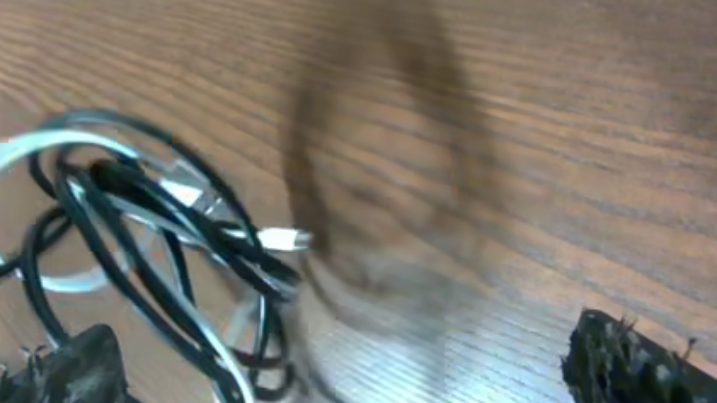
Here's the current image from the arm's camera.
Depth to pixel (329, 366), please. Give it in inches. Roughly 11.7 in.
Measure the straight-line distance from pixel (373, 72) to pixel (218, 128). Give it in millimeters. Roughly 114 mm.
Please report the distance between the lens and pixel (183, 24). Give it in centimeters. Roughly 38.4 cm.
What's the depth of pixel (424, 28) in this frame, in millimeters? Roughly 293 mm.
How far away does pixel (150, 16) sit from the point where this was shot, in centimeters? Roughly 40.4 cm.
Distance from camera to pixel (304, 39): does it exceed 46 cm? Nope.
